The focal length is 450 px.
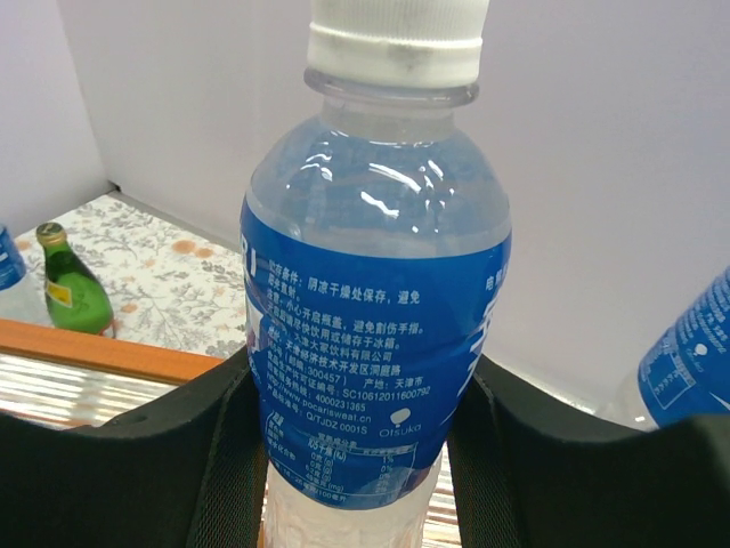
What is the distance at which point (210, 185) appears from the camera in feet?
2.595

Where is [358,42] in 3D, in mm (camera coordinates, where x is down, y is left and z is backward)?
(-38, 1, -71)

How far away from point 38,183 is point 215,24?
17.93 inches

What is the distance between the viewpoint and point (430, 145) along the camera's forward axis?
8.1 cm

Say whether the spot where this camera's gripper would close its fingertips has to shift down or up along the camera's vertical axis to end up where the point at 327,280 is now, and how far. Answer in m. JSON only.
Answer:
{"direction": "up", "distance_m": 0.019}

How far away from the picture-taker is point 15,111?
2.360ft

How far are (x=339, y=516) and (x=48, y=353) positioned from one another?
0.744 feet

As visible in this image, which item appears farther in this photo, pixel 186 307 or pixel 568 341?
pixel 186 307

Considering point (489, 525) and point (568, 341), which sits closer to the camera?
point (489, 525)

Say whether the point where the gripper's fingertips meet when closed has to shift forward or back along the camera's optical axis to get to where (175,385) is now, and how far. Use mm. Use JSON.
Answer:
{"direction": "forward", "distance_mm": 106}

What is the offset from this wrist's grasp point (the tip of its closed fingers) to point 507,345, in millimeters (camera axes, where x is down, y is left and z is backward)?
(82, -218, -534)

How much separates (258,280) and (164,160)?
834 mm

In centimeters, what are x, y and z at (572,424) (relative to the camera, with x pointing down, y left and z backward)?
(2.3, -3.3, -7.1)

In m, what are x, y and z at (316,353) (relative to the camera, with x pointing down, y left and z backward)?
(0.013, 0.009, -0.081)

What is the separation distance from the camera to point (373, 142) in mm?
80

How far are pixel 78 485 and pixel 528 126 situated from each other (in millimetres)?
544

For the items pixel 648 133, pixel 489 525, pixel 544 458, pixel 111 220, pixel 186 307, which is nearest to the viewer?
pixel 544 458

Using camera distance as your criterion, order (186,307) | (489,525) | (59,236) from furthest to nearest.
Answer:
(186,307) → (59,236) → (489,525)

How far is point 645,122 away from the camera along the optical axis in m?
0.455

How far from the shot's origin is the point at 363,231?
7.4 centimetres

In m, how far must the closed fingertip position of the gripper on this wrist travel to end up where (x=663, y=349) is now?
0.112

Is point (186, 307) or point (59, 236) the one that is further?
point (186, 307)

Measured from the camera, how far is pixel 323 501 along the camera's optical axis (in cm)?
10.4

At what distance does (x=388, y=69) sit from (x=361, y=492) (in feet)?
0.284

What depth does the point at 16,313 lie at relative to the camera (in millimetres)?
567

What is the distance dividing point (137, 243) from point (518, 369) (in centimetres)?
67.4

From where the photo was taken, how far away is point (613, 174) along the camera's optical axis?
1.618 feet
